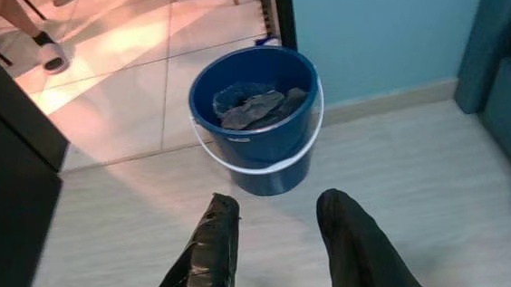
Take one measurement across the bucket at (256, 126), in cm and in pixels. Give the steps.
True size ≈ 36.4 cm
Edges: (256, 47), (256, 195)
Size in the image = 195 − 47 = 148 px
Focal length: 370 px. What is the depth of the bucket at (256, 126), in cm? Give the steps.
Distance = focal length × true size ÷ size in the image = 370 × 36.4 ÷ 148 = 91.0 cm
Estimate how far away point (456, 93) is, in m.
1.004
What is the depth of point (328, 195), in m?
0.101
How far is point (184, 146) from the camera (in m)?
1.155
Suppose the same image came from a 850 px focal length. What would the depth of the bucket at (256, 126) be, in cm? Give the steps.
Distance = focal length × true size ÷ size in the image = 850 × 36.4 ÷ 148 = 209.1 cm
